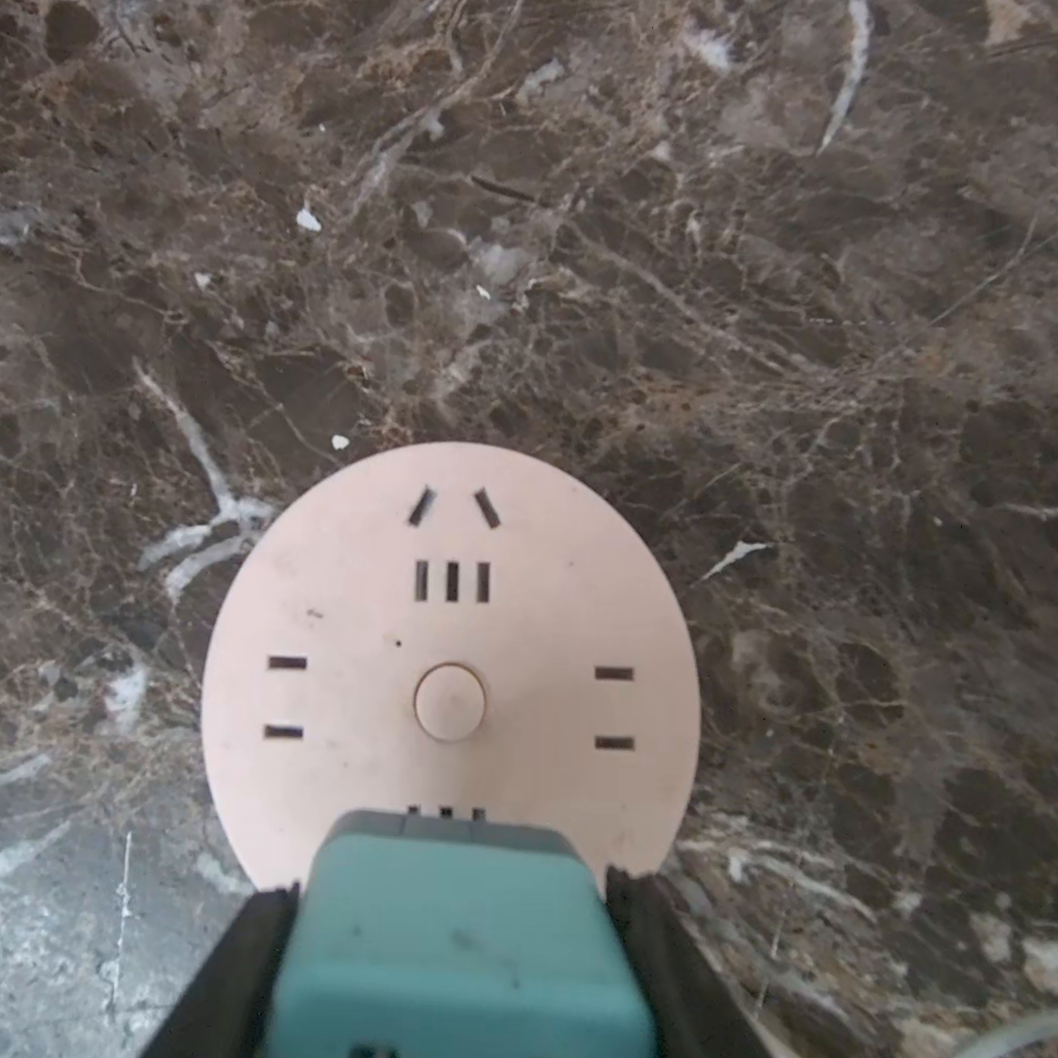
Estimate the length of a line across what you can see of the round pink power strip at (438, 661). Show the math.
Actual span ≈ 9.8 cm
Edge pixels: (204, 671), (691, 651)
Apparent span = √((691 − 204)² + (671 − 651)²) = 487 px
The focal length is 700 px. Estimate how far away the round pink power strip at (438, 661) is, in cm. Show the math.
Depth = focal length × actual span / apparent span = 700 × 9.8 / 487 = 14.1 cm
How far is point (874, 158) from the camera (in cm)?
18.5
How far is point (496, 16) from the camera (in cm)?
19.2
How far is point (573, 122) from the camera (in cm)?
18.7
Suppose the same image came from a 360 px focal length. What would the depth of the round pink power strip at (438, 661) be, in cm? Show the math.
Depth = focal length × actual span / apparent span = 360 × 9.8 / 487 = 7.2 cm
